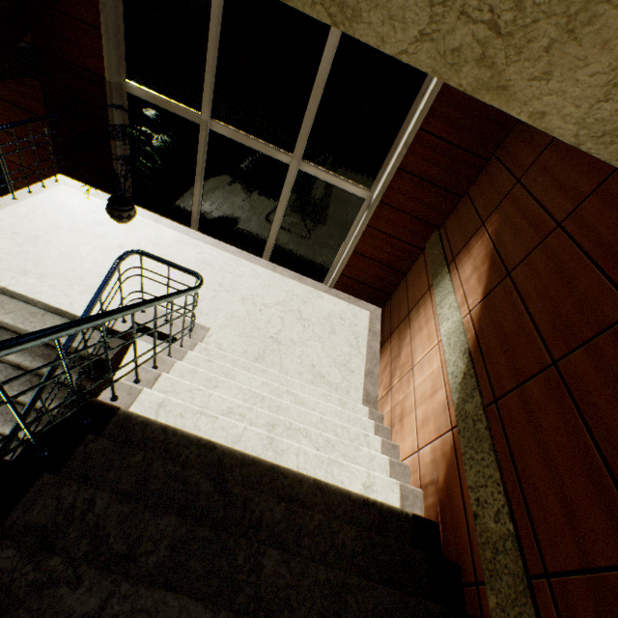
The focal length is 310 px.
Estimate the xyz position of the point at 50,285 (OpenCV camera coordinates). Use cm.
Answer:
(-314, -29, 376)

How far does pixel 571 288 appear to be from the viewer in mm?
2027

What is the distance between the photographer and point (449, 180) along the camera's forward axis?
13.5 ft

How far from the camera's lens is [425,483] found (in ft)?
8.69

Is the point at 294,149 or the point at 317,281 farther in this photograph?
the point at 317,281

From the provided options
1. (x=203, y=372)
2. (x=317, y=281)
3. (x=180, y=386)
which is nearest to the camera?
(x=180, y=386)

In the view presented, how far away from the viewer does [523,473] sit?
6.04 ft

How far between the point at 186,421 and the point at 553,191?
11.4ft

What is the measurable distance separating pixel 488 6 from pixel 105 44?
4722mm

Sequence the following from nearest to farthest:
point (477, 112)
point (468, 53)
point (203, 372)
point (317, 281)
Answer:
point (468, 53)
point (203, 372)
point (477, 112)
point (317, 281)

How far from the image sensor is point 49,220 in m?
4.45

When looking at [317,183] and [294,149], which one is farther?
[317,183]

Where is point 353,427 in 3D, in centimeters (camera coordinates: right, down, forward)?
(47, 124, 324)

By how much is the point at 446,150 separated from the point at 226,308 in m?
3.59

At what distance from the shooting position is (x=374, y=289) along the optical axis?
5.48 metres

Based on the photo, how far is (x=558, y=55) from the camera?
126 cm

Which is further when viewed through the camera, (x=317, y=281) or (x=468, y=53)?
(x=317, y=281)

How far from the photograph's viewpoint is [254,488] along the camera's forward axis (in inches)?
81.5

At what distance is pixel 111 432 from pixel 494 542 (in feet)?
8.04

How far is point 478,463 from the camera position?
7.06 feet

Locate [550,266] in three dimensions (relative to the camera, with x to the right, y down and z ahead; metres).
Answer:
(1.77, -0.31, 2.26)

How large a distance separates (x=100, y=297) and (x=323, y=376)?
274 centimetres

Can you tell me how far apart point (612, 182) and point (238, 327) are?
12.8ft
